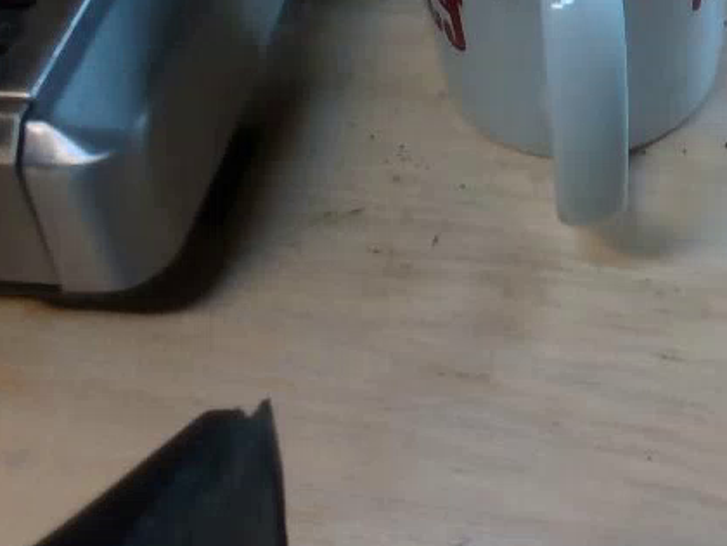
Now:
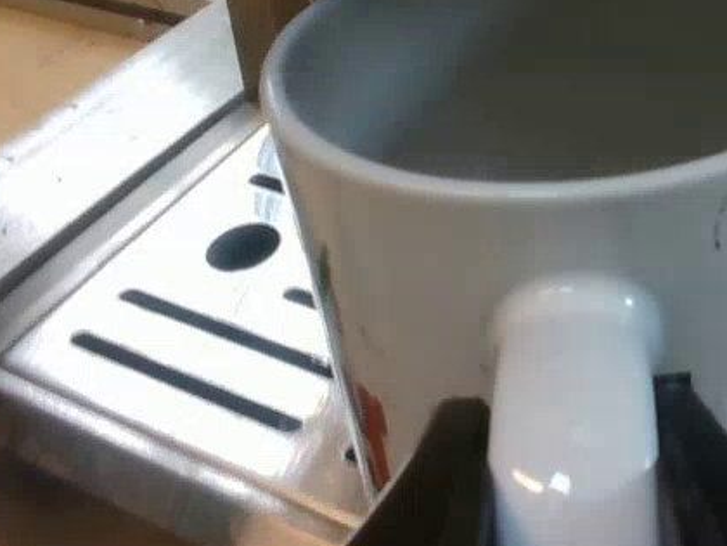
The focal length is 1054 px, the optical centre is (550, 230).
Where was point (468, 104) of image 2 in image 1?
out of view
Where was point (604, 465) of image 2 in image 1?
moved
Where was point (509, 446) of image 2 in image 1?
moved
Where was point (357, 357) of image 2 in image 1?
moved
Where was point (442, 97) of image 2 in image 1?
out of view
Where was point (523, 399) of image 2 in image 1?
moved
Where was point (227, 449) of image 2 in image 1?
out of view
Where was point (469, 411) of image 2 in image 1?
on the gripper
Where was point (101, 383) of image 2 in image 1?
out of view
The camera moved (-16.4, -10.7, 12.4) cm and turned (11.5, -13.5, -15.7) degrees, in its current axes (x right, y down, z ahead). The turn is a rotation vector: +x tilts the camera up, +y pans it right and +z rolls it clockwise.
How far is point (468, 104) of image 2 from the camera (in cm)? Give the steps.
In image 1: out of view, so can't triangulate
Estimated depth: about 18.6 cm
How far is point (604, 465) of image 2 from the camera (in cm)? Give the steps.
In image 1: it moved, so can't triangulate
Estimated depth: about 9.4 cm
